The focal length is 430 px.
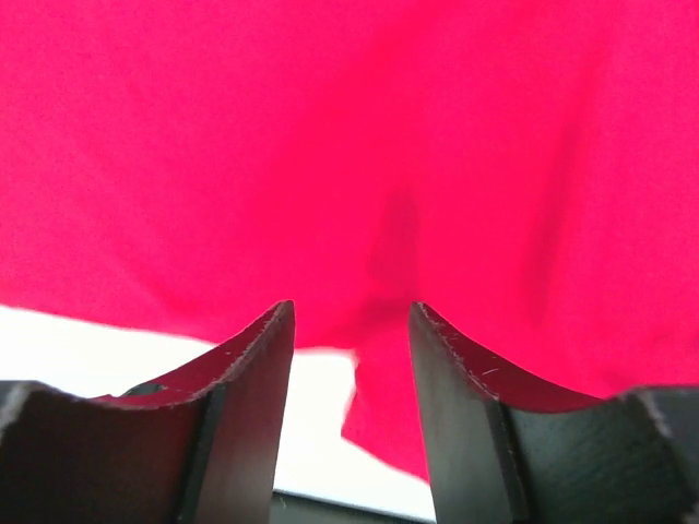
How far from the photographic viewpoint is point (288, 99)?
257mm

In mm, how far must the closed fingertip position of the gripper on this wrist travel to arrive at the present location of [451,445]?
68

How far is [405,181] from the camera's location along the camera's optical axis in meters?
0.25

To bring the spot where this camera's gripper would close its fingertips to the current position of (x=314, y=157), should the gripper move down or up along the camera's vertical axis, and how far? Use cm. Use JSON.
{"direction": "up", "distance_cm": 8.2}

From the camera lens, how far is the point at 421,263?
0.25 meters

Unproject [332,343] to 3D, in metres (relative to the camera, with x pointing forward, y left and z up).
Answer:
(0.270, 0.014, -0.049)

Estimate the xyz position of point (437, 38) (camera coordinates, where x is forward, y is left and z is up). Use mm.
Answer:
(232, -45, 124)

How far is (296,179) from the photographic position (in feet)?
0.86

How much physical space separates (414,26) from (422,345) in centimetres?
18.8

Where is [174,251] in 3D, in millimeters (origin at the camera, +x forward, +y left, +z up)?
(291, 123, 9)

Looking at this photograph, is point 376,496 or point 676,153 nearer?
point 676,153

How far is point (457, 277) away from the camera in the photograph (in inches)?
9.64

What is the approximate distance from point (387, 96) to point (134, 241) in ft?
0.65

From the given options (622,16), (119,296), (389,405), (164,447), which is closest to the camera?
(164,447)

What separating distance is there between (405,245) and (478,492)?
7.26 inches

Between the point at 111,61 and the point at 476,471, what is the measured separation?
328 mm

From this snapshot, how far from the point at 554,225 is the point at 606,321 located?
2.31 inches

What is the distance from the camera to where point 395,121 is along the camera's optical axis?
0.798 ft

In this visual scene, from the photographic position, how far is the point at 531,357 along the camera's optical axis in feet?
0.79

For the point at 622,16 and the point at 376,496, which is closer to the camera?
the point at 622,16

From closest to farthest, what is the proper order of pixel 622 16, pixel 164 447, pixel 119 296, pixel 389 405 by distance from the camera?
pixel 164 447 → pixel 622 16 → pixel 389 405 → pixel 119 296

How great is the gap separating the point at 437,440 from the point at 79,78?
32.9 cm

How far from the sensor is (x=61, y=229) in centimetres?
31.1

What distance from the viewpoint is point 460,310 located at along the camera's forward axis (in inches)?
9.71

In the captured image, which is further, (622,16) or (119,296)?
(119,296)

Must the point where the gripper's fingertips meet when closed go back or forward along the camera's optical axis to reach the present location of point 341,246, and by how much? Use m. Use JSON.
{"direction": "forward", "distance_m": 0.111}

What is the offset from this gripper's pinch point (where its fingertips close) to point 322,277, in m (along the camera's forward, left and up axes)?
(0.116, 0.018, 0.009)
